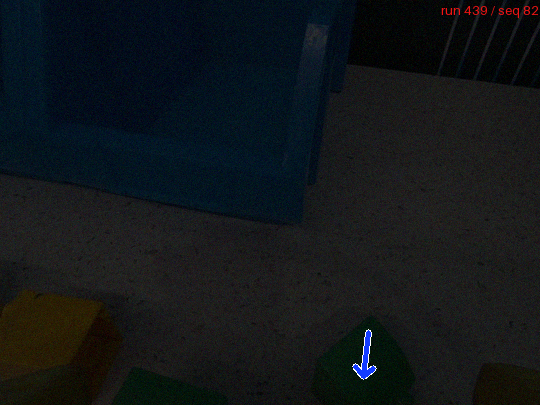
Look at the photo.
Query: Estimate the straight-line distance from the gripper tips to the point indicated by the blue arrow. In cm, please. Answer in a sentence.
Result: It's 6.5 cm.
